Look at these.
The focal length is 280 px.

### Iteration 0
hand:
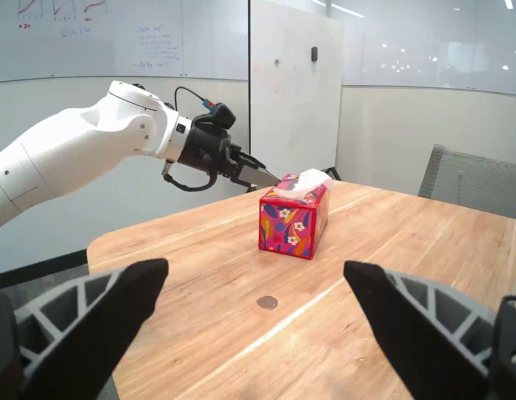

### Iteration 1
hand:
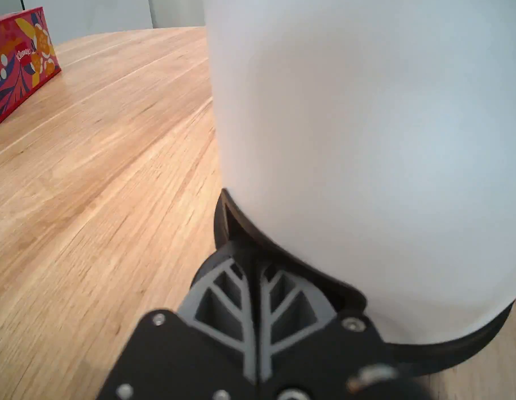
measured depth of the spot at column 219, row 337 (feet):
0.2
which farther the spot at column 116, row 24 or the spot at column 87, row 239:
spot at column 116, row 24
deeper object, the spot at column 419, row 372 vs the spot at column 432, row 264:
spot at column 419, row 372
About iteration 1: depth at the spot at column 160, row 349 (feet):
0.2
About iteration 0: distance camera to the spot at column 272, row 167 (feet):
7.9
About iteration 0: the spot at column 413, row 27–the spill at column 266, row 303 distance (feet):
9.3
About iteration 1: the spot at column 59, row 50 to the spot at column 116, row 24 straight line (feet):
5.9
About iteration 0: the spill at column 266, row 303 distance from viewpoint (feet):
1.5
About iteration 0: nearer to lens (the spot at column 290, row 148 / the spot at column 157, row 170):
spot at column 157, row 170
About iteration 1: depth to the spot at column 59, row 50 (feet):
2.0
